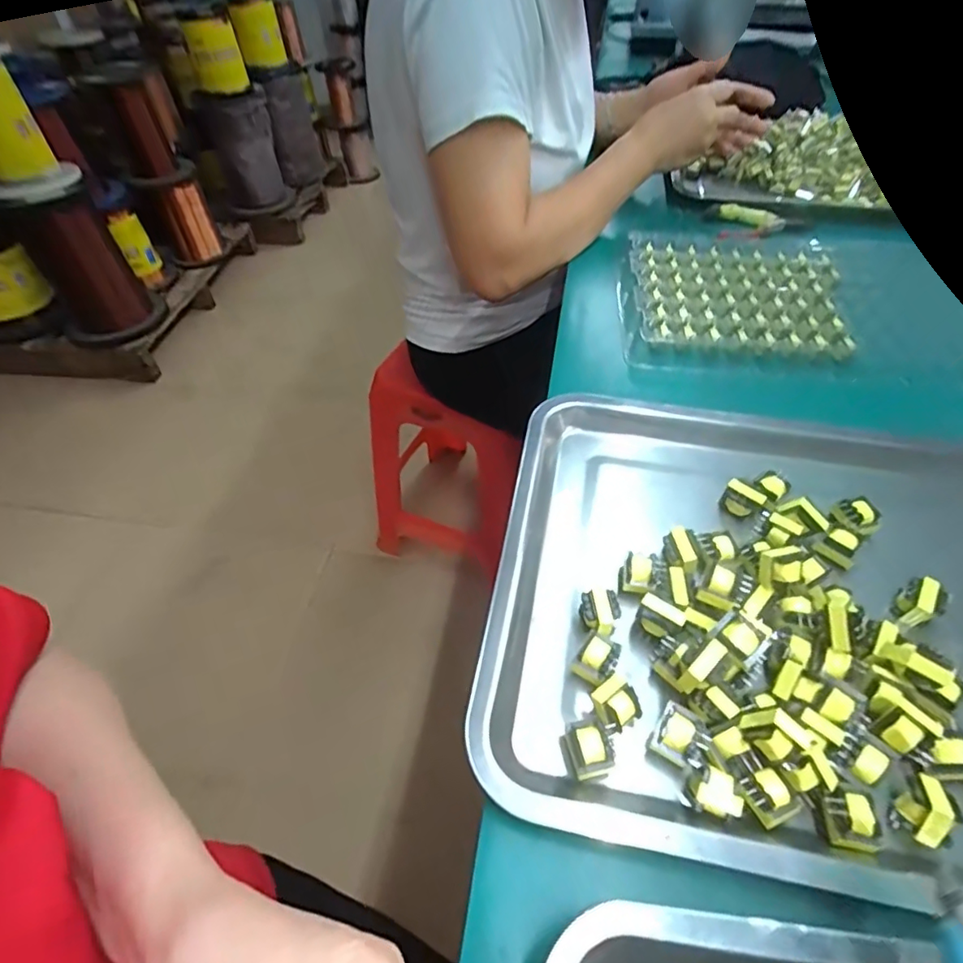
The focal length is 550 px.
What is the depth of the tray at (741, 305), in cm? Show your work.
Opposite edges: (632, 290), (838, 310)
True size ≈ 20.2 cm
Size in pixels = √((838 − 632)² + (310 − 290)²) = 207 px
Depth = focal length × true size / size in pixels = 550 × 20.2 / 207 = 53.7 cm
